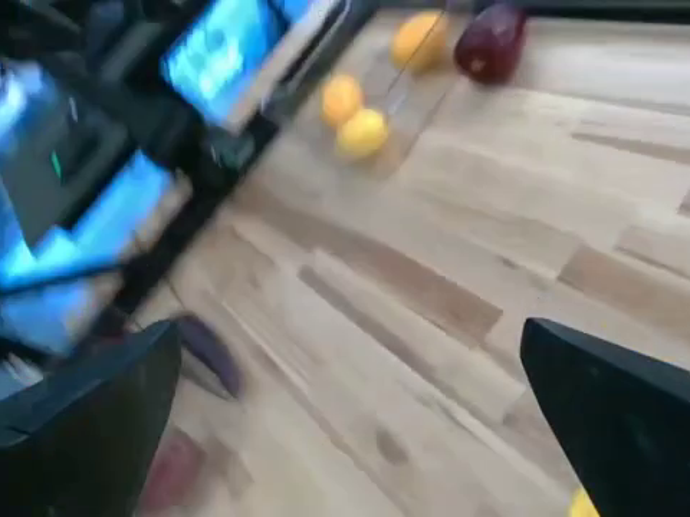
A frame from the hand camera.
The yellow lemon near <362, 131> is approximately 0.06 meters in width.
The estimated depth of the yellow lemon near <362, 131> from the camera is 0.54 meters.
